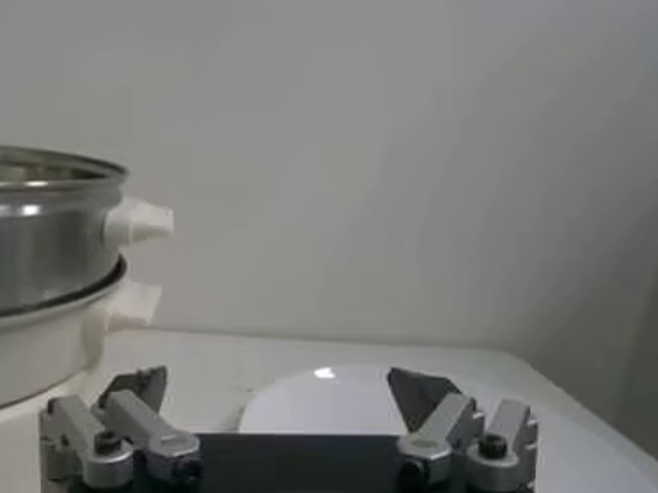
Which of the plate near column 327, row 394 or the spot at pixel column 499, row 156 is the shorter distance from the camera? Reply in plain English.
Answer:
Between the plate near column 327, row 394 and the spot at pixel column 499, row 156, the lens is nearest to the plate near column 327, row 394.
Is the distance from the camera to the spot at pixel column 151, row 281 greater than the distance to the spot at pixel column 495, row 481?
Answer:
yep
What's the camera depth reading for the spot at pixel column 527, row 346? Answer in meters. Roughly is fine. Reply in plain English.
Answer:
The camera's distance to the spot at pixel column 527, row 346 comes out to 0.84 metres.
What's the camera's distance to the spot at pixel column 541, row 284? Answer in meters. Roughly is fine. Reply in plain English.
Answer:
The spot at pixel column 541, row 284 sits 0.82 metres from the camera.
